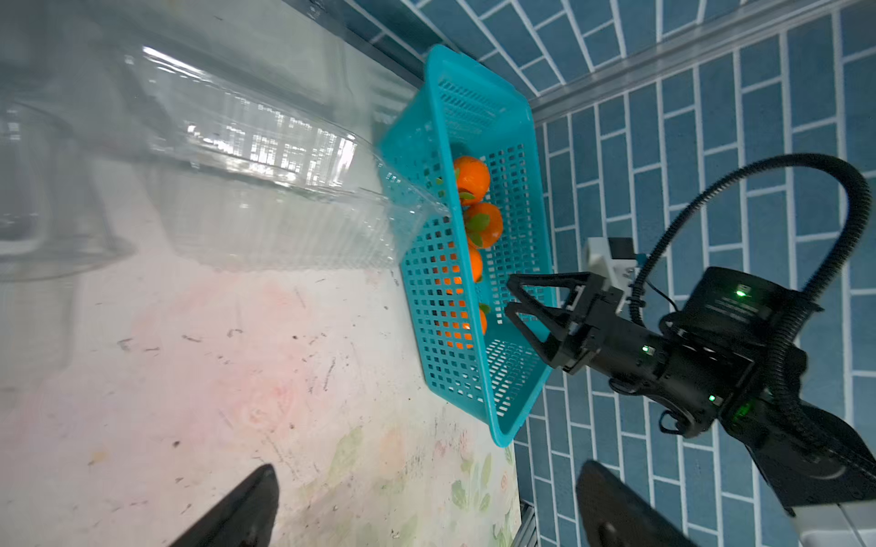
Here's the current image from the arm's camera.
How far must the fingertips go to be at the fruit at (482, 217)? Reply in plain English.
From the fingertips, the distance to the fruit at (482, 217) comes to 337 mm.
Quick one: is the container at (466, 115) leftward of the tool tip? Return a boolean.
False
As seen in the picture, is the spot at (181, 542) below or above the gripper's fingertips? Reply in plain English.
In the picture, the spot at (181, 542) is below the gripper's fingertips.
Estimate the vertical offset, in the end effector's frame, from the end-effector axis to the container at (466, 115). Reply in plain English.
In the gripper's frame, the container at (466, 115)'s up/down displacement from the approach line is 99 mm up.
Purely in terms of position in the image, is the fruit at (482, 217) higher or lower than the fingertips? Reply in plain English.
In the image, the fruit at (482, 217) appears higher than the fingertips.
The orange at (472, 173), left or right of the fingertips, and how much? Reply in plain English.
To be in line with the orange at (472, 173), the fingertips should slide 56 mm to the right.
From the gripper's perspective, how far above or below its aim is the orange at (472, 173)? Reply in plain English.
From the hand camera's perspective, the orange at (472, 173) is offset from the gripper centerline by 36 mm up.
